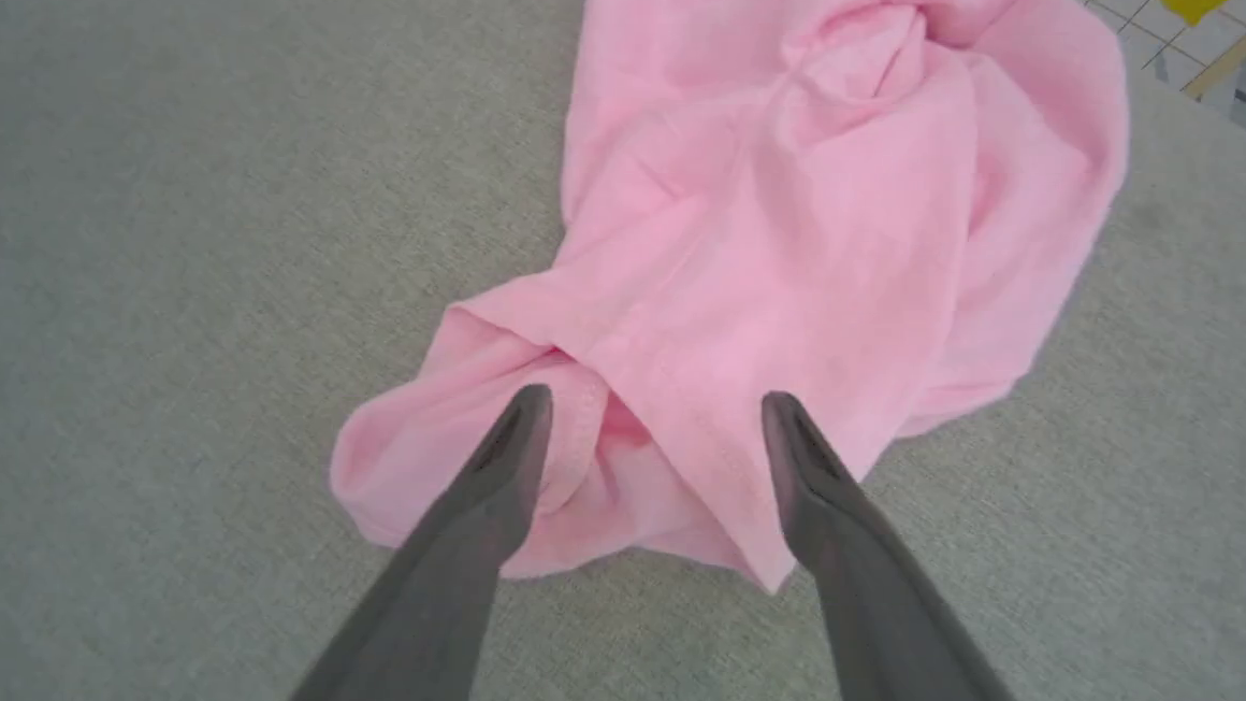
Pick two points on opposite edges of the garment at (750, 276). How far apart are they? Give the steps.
True size ≈ 13.7 cm
Edge pixels: (563, 177), (986, 402)
Apparent size = sqrt((986 - 563)^2 + (402 - 177)^2) = 479 px
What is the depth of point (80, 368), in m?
0.159
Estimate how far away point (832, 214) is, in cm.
12.7
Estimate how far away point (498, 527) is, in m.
0.081
